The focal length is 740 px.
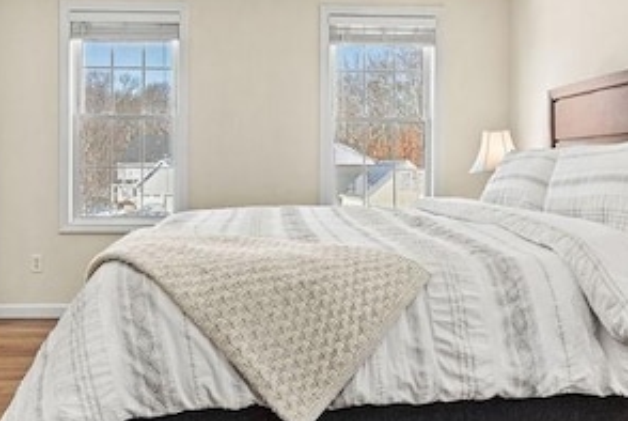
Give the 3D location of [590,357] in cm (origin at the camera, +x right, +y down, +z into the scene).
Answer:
(68, 36, 188)

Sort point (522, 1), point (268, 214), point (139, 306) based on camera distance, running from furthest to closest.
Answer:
point (522, 1)
point (268, 214)
point (139, 306)

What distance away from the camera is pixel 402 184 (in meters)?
5.19

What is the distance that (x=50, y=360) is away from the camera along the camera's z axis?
1.75m

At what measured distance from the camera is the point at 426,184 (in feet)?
17.0

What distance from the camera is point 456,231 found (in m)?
2.49

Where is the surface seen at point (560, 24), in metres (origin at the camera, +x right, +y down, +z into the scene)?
(1.41, -1.07, 4.21)

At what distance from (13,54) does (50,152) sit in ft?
2.29

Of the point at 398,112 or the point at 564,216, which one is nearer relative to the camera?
the point at 564,216

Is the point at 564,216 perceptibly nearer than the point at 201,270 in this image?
No

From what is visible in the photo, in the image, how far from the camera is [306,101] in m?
5.01

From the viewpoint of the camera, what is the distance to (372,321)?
5.86 feet

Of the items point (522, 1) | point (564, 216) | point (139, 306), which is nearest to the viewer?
point (139, 306)

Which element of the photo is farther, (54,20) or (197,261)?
(54,20)

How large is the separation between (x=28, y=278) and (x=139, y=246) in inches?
133

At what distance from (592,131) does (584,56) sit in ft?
1.66

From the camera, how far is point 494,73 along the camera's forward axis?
5.11 metres

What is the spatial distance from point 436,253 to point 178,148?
323cm

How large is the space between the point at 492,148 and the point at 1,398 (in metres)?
3.10

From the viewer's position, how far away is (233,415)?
71.2 inches

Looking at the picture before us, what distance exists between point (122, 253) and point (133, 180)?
329 centimetres

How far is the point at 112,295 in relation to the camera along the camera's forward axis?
1.77 meters

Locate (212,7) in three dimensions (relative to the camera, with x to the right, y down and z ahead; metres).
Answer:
(-0.69, -1.38, 4.92)
